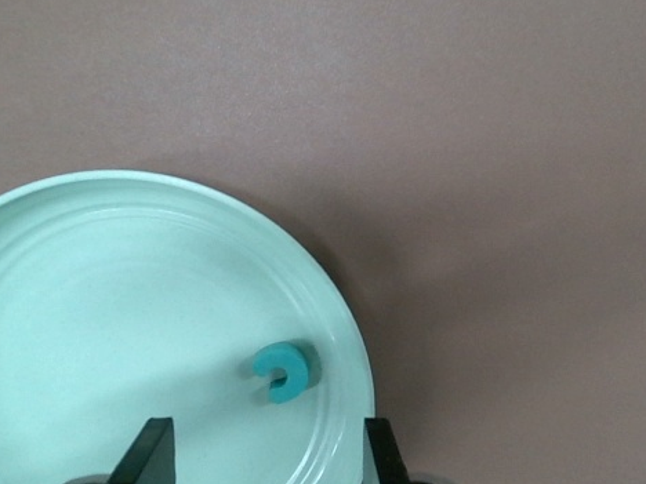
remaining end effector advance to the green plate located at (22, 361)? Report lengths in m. 0.066 metres more.
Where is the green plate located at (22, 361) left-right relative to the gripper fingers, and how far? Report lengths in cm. 11.0 centimetres left or so.
